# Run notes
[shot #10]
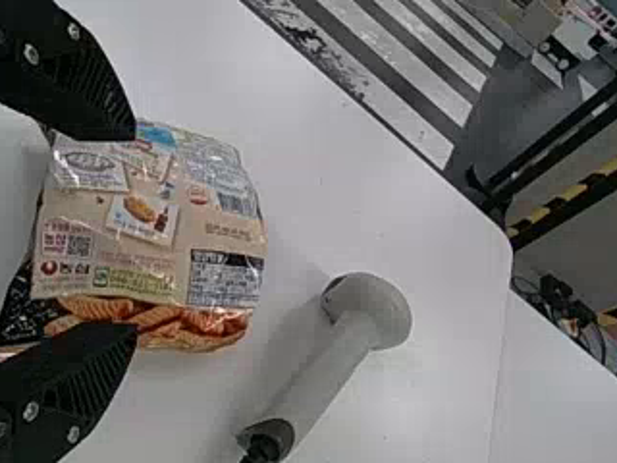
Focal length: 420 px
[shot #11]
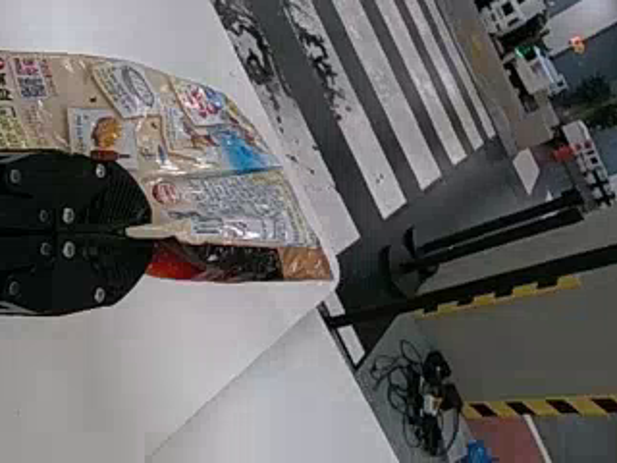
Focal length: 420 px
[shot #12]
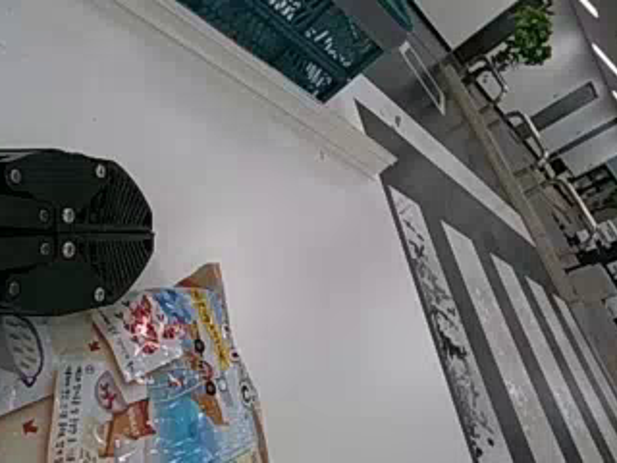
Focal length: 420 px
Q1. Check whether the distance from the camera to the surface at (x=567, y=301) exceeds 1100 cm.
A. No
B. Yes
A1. A

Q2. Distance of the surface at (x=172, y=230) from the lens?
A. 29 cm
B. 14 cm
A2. A

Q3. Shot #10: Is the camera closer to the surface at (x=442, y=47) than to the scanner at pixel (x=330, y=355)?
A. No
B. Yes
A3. A

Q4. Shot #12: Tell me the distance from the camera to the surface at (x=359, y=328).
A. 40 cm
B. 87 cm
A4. A

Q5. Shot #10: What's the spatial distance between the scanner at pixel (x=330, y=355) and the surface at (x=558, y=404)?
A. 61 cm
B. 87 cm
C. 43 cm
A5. C

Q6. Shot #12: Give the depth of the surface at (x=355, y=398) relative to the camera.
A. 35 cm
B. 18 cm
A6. A

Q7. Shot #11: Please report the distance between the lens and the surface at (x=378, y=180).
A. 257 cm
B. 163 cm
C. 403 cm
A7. A

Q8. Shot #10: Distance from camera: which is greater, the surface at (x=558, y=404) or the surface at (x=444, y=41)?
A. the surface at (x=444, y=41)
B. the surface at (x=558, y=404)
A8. A

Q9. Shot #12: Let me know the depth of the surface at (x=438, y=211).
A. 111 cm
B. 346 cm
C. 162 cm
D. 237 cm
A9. B

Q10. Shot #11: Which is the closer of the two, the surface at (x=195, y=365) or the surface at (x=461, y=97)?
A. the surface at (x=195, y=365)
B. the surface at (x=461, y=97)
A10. A

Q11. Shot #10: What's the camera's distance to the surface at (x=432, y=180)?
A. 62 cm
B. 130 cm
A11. A

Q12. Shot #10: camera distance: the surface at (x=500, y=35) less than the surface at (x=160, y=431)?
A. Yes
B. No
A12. B

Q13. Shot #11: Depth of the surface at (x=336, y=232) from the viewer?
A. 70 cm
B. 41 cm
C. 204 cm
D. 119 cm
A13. C

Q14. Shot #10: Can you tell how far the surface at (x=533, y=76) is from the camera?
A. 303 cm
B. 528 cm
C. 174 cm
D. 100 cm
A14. B

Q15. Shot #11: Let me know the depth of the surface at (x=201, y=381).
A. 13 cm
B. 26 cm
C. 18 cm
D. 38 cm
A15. D

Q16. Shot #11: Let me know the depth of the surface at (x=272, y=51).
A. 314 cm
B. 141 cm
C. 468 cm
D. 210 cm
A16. D

